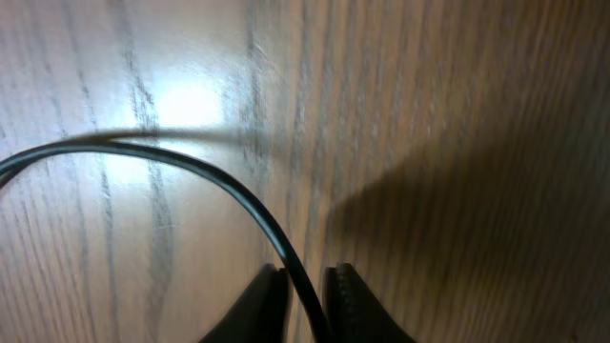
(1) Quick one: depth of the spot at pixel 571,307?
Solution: About 122 mm
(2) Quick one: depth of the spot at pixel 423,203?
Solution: About 116 mm
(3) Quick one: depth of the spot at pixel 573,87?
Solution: About 100 mm
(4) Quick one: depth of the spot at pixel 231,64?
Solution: About 108 mm
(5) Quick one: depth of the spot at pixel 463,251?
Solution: About 120 mm
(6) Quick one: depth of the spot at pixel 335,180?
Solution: About 117 mm
